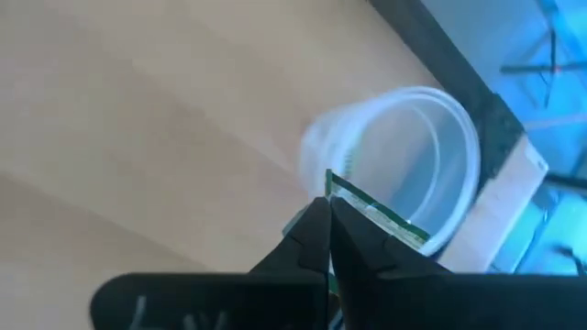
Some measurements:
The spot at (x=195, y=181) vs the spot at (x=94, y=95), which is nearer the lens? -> spot at (x=94, y=95)
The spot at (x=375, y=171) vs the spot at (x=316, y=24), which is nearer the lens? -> spot at (x=316, y=24)
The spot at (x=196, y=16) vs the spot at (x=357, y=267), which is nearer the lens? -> spot at (x=357, y=267)
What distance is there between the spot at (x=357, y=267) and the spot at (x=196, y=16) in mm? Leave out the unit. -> 191
